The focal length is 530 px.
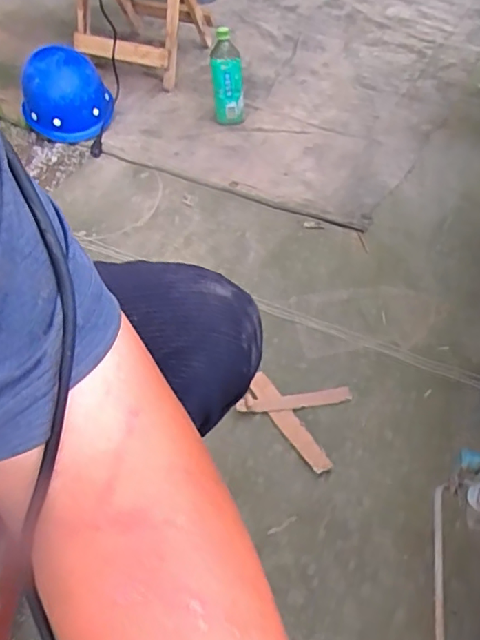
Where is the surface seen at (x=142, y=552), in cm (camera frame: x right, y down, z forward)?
(-3.7, 8.8, 20.3)

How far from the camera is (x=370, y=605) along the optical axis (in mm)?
668

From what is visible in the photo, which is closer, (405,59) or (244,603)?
(244,603)

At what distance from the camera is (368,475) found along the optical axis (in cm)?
77.7

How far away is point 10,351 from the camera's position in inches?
7.25

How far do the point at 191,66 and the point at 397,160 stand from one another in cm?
85.9

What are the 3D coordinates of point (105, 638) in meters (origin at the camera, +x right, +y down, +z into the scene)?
(-0.050, 0.119, 0.200)

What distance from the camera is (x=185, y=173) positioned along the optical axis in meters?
1.306

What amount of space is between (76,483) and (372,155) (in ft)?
3.986

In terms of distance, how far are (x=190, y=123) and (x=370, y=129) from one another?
488mm

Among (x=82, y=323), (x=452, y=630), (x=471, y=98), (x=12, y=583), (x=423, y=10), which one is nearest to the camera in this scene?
(x=82, y=323)

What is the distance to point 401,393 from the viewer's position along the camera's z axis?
849 millimetres

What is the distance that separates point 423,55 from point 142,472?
5.571ft

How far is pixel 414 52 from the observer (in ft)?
5.180

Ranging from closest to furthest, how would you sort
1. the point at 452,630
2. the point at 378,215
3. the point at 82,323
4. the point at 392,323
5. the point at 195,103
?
the point at 82,323 < the point at 452,630 < the point at 392,323 < the point at 378,215 < the point at 195,103

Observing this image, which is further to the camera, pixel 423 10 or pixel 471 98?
pixel 423 10

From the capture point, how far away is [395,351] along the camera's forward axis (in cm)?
90.9

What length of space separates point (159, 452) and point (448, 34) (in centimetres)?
184.9

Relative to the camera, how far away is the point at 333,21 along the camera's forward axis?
179.7 centimetres

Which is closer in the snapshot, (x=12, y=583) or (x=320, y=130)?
(x=12, y=583)

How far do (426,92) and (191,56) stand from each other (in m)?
0.800

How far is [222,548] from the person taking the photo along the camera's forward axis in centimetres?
21.4

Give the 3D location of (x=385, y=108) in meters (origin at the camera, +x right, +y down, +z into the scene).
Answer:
(0.385, -0.557, 1.383)
